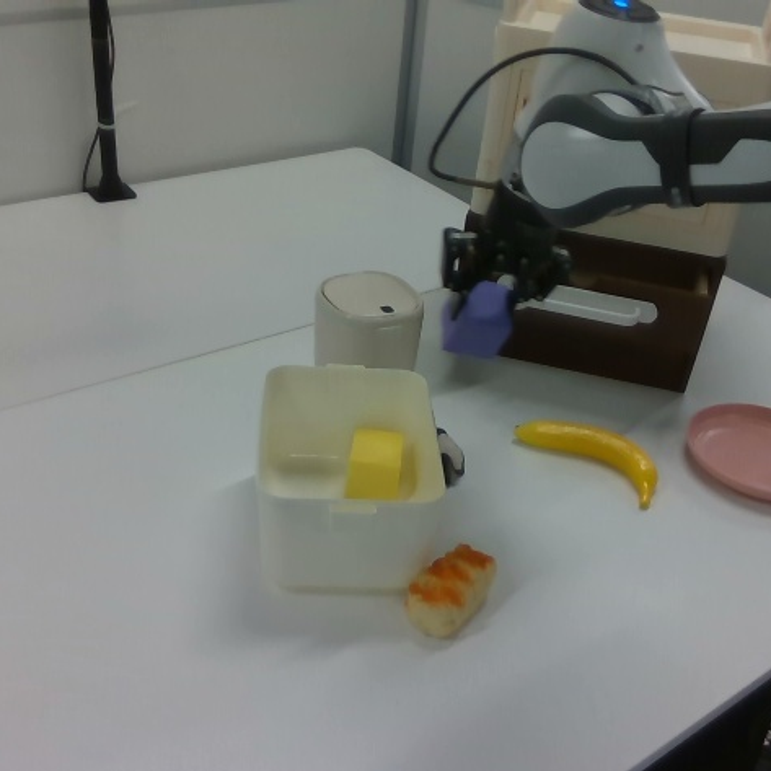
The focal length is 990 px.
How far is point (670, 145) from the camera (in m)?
0.699
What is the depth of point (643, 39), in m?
0.803
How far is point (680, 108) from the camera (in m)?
0.792
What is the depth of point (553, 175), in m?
0.761
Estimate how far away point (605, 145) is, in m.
0.731
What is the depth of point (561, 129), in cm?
75.1
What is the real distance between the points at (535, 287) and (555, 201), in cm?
27.4
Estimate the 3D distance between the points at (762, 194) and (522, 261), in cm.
34.2
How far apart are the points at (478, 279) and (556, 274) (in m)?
0.082
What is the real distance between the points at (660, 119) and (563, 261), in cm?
30.9
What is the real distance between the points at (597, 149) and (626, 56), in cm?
12.6
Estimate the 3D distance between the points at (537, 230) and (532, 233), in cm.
0.6
